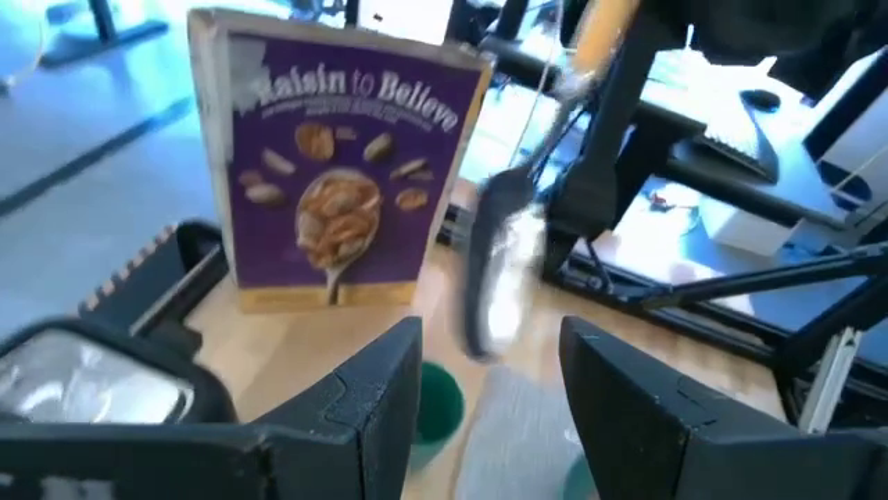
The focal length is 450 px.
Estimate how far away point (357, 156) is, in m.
0.396
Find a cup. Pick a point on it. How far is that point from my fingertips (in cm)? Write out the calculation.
Where the fingertips would meet: at (489, 333), depth ≈ 11.0 cm
Cup: at (441, 404), depth ≈ 39.9 cm
Ahead = object depth - fingertip depth = 39.9 - 11.0 = 28.9 cm
Right of the fingertips ≈ -1.6 cm
Down from the fingertips ≈ 11.4 cm
Total distance = √(ahead² + right² + down²) = √(28.9² + (-1.6)² + 11.4²) = 31.1 cm
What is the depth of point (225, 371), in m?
0.447
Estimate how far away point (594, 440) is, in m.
0.087
